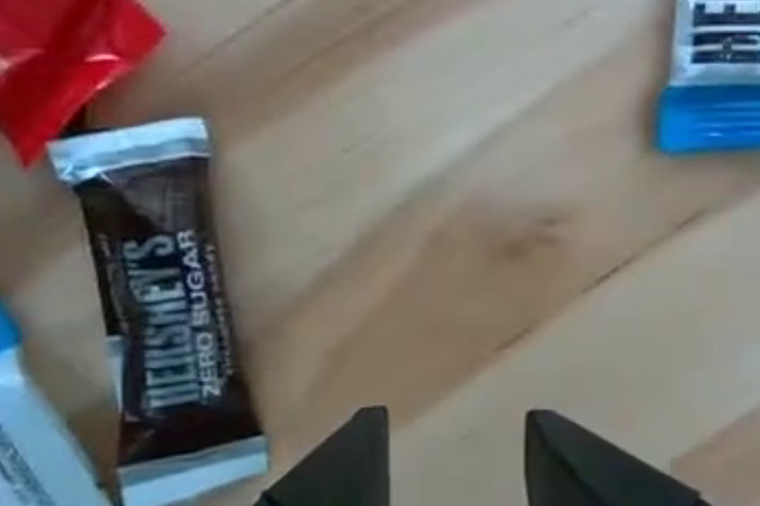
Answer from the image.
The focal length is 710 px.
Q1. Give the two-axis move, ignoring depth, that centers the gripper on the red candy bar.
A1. left 7.3 cm, up 6.0 cm

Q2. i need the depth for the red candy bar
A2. 12.8 cm

